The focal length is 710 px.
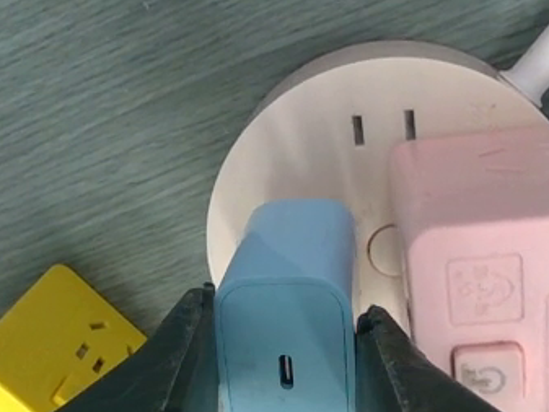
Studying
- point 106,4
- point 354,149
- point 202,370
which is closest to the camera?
point 202,370

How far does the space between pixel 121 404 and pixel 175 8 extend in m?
0.13

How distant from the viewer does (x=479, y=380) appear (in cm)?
12.5

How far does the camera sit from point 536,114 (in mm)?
167

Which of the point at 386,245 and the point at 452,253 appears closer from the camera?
the point at 452,253

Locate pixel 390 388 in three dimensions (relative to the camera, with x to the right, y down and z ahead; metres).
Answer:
(0.016, 0.025, 0.094)

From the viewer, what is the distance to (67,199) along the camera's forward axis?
8.67 inches

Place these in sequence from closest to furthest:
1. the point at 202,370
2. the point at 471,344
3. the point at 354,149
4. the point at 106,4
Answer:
the point at 202,370
the point at 471,344
the point at 354,149
the point at 106,4

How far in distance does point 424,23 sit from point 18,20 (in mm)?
113

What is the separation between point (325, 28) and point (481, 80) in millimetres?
48

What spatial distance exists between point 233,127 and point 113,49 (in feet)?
0.13

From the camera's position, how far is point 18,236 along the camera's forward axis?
22.7cm

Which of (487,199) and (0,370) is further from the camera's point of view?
(0,370)

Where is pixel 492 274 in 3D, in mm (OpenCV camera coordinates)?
(37, 12, 118)

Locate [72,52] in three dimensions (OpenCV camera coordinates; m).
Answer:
(-0.057, -0.043, 0.205)

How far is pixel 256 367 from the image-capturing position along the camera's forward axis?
13.7 centimetres

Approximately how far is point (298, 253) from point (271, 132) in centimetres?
4.5

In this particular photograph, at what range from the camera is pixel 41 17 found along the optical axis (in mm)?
202

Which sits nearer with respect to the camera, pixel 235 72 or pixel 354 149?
pixel 354 149

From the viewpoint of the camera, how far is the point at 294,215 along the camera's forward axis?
0.526 feet

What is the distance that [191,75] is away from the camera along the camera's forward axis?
0.665 ft

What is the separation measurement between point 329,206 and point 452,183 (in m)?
0.04

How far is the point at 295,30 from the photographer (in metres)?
0.20
